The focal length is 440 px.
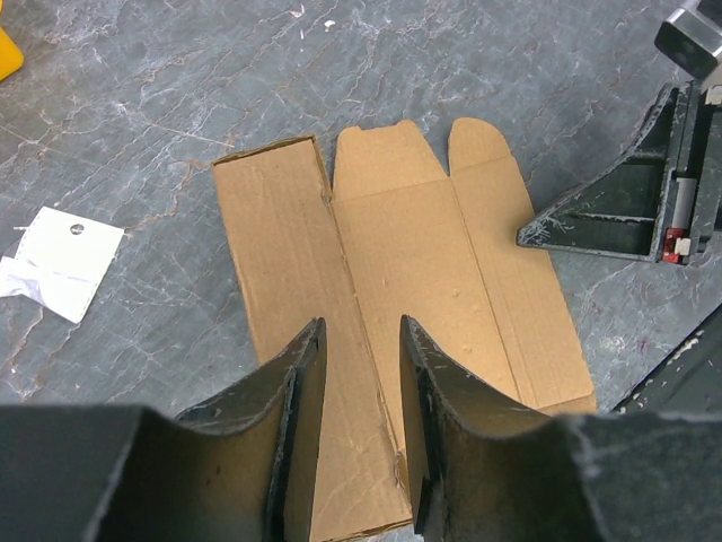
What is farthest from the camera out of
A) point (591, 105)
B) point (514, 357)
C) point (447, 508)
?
point (591, 105)

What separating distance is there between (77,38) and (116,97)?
0.051 metres

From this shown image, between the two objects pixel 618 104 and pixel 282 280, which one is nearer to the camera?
pixel 282 280

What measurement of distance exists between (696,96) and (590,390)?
0.191 m

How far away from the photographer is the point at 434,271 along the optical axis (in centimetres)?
30.8

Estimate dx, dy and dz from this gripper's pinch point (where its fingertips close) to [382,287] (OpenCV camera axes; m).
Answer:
(0.012, -0.009, 0.151)

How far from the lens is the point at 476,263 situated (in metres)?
0.314

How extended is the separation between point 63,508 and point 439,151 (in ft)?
1.058

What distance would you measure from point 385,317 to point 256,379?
0.677 feet

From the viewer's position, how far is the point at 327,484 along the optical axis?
182mm

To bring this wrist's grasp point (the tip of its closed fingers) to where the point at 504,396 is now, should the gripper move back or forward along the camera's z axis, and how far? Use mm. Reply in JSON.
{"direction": "back", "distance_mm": 67}

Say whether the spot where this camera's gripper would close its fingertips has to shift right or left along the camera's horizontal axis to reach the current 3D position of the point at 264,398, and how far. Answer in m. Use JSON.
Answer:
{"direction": "left", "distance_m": 0.017}

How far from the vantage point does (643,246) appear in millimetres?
263

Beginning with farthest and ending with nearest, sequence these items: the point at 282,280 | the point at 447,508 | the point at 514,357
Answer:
the point at 514,357, the point at 282,280, the point at 447,508

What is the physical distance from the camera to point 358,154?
1.033ft

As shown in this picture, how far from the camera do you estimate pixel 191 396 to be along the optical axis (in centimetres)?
27.1

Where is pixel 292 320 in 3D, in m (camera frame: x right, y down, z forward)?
(-0.034, 0.022, 0.199)

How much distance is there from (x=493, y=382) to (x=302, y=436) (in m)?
0.230

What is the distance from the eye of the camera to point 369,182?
1.027ft

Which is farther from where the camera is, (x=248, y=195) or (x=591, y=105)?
(x=591, y=105)

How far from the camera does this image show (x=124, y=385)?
0.874 feet

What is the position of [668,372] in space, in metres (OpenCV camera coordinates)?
(0.221, 0.074, 0.322)

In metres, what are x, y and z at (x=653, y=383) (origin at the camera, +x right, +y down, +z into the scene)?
(0.208, 0.081, 0.319)

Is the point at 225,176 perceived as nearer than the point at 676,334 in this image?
Yes

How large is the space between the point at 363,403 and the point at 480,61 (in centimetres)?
28.5

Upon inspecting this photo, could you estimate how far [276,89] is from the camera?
0.316 meters

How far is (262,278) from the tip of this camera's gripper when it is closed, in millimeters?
72
